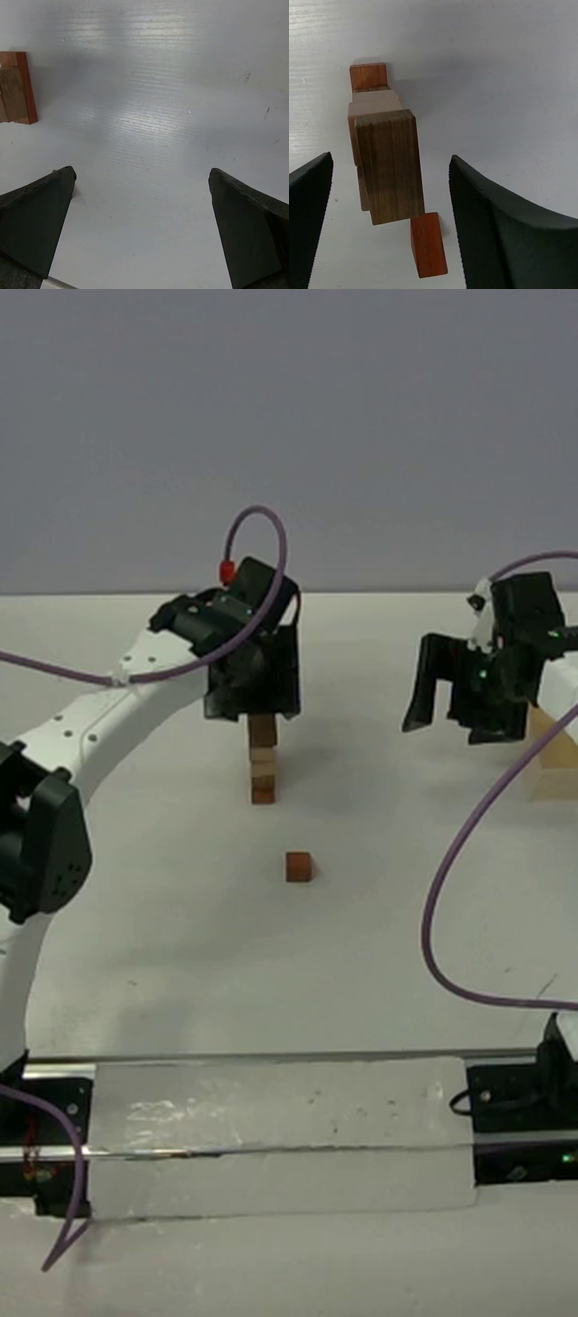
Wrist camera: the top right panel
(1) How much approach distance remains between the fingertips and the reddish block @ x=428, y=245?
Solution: about 0.9 centimeters
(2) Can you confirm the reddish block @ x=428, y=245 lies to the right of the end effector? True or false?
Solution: true
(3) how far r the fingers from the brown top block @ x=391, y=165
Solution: about 0.5 centimeters
